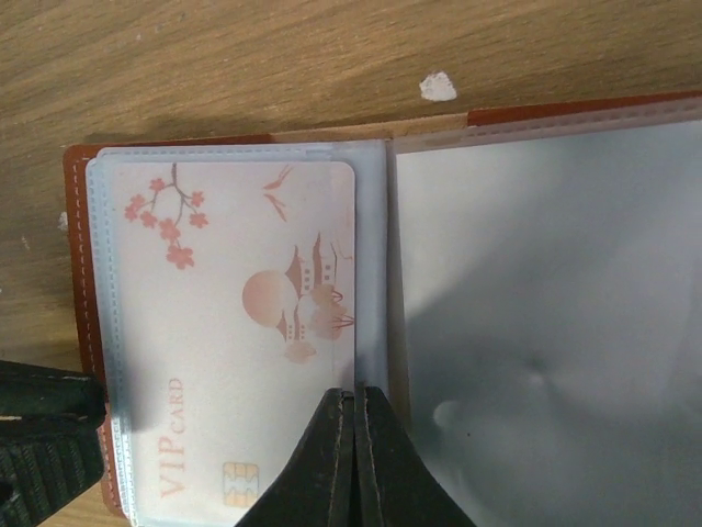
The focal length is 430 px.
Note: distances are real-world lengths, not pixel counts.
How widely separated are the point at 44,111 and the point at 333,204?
9.2cm

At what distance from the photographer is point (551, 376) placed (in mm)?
80

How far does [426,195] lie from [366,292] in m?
0.02

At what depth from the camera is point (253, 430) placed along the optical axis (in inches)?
3.90

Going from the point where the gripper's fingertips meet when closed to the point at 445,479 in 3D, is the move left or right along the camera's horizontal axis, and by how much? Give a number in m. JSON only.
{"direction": "right", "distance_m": 0.019}

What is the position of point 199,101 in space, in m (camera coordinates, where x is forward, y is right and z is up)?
(0.103, -0.037, 0.040)

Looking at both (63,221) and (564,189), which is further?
(63,221)

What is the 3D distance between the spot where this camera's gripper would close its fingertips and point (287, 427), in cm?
1.6

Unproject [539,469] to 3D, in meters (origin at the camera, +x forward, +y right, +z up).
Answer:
(0.083, 0.036, -0.040)

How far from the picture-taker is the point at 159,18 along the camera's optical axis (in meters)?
0.10

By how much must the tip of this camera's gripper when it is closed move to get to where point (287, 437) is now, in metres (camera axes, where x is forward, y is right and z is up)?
(0.002, -0.015, -0.006)

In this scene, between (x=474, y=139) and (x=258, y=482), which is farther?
(x=258, y=482)

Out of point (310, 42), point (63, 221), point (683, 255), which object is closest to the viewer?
point (683, 255)

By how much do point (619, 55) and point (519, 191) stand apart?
31mm

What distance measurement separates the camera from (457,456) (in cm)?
8.8

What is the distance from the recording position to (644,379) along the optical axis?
7.6cm

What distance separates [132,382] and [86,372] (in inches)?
0.82

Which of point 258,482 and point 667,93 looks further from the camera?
point 258,482

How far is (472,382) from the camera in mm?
85

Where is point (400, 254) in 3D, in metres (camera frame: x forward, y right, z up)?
(0.086, 0.010, 0.002)

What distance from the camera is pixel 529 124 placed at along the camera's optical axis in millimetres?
78

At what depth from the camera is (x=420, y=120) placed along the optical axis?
8.8 cm

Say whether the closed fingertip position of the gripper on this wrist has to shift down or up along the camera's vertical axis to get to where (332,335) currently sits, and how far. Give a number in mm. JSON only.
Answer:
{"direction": "up", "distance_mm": 18}

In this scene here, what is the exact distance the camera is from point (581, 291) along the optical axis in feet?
0.25

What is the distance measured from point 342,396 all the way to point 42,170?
0.349 feet

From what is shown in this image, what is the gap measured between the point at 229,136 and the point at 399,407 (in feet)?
0.24

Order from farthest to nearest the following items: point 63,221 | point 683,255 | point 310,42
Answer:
point 63,221
point 310,42
point 683,255
